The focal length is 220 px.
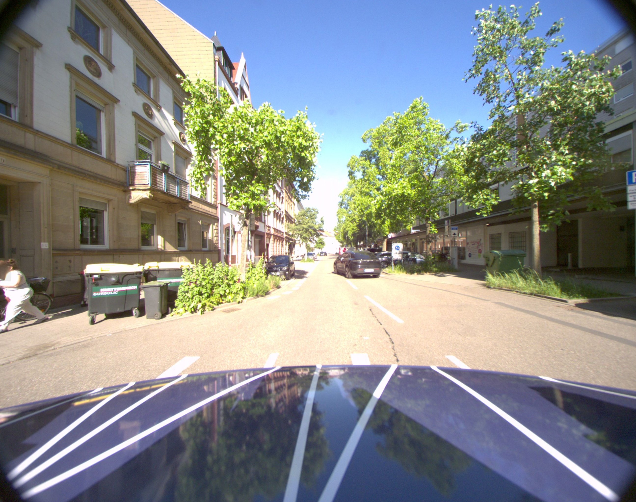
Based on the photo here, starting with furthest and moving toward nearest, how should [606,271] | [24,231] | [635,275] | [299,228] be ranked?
[299,228] > [606,271] > [635,275] > [24,231]

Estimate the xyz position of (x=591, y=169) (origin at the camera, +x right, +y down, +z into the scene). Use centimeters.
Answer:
(915, -283, 750)

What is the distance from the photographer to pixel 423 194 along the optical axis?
16.1 metres

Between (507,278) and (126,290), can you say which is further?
(507,278)

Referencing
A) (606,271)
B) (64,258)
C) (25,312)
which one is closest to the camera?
(25,312)

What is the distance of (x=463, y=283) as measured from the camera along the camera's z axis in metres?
11.3

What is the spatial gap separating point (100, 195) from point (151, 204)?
224 cm

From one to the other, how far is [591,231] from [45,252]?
85.4ft

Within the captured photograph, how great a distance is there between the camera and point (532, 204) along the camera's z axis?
8.33 meters

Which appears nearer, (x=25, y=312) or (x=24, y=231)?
(x=25, y=312)

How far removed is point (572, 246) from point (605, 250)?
1.47 meters

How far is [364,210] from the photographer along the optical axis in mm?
26694

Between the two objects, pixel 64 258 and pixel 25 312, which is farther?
pixel 64 258

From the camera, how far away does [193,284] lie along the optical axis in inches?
248

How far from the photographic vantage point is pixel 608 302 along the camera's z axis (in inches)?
271

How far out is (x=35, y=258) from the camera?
6003 mm

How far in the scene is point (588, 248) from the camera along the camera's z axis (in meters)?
14.1

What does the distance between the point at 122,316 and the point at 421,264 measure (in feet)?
50.2

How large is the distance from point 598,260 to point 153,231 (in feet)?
84.1

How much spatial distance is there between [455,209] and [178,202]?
2480cm

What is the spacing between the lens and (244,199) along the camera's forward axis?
8.18 m

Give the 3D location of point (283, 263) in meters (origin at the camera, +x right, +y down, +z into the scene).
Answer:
(-2.46, 0.67, 15.50)

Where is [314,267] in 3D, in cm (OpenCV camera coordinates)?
(-54, 148, 2434)
